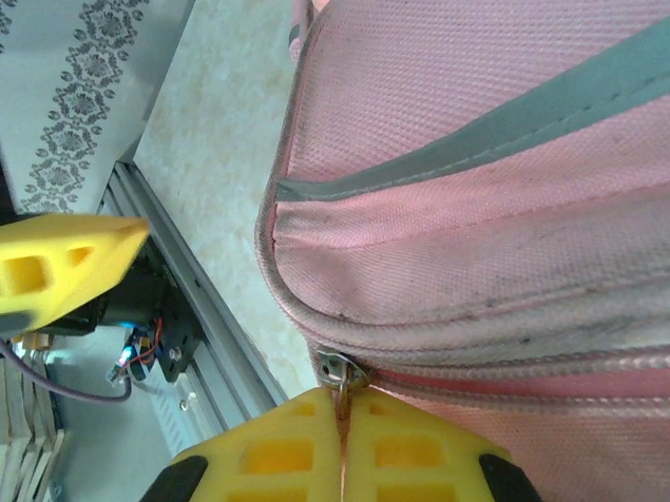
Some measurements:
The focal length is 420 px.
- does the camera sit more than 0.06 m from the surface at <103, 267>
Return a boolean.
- True
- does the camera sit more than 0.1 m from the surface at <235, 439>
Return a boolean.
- False
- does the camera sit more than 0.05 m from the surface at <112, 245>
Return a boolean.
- True
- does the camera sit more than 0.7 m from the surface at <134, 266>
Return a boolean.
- False
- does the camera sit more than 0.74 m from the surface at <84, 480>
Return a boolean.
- False
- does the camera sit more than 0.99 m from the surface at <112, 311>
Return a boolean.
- False
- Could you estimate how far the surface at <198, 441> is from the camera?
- 0.373 m.
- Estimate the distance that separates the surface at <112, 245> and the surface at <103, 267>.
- 0.008 m.
